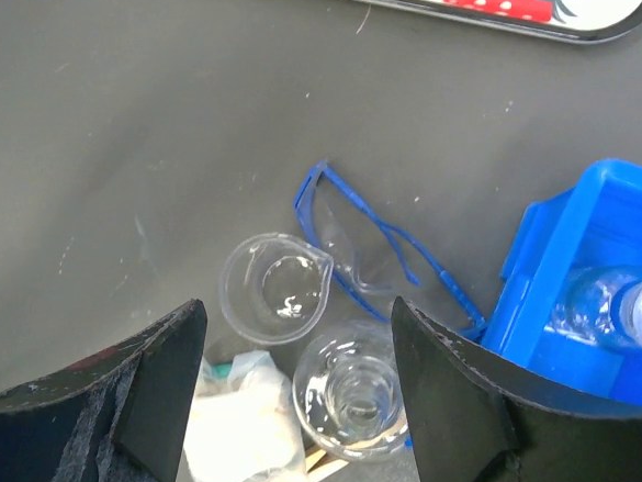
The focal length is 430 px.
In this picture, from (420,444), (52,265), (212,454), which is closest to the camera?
(420,444)

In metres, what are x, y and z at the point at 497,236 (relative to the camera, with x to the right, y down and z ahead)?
(0.114, -0.003, 0.281)

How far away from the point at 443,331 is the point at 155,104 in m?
0.280

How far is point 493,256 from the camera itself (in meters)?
0.280

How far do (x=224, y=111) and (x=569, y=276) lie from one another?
0.248 m

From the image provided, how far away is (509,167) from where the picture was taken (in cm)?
28.5

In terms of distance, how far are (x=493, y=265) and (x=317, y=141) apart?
0.468 feet

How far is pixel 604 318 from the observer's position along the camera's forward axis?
21.2 cm

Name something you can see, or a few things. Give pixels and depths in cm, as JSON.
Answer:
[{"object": "dark grey table", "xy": [123, 149], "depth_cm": 31.2}, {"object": "whitish crumpled wad", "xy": [238, 424], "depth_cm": 24.2}, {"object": "blue plastic compartment bin", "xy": [558, 251], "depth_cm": 19.7}]

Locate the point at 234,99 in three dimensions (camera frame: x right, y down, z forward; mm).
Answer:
(-62, -101, 308)

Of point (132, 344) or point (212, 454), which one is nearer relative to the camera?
point (132, 344)

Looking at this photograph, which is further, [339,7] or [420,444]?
[339,7]

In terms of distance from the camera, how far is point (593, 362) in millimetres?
266

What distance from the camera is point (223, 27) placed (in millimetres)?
314

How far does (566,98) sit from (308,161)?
0.572ft

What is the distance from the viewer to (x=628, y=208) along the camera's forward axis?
217mm

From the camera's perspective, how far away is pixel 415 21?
0.301m

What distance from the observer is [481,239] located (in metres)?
0.282
